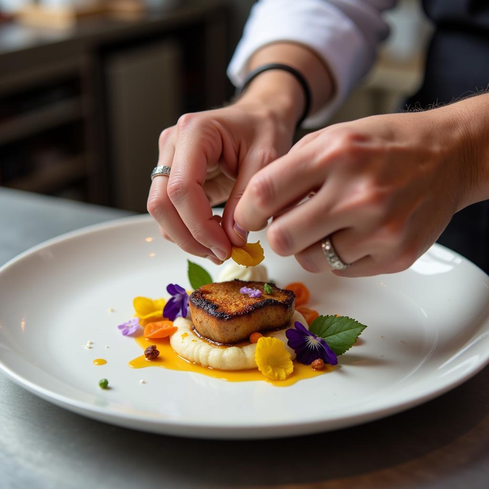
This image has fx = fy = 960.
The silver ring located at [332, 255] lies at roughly 55.2 centimetres from the camera.
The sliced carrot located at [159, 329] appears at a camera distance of 63.1 centimetres.
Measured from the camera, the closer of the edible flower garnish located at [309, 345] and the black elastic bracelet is the edible flower garnish.
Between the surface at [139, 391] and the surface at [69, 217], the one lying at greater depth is the surface at [69, 217].
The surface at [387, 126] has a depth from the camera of 54.1 centimetres.
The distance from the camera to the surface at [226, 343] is 61.6 centimetres.
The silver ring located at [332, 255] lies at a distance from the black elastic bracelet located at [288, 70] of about 27.4 centimetres.
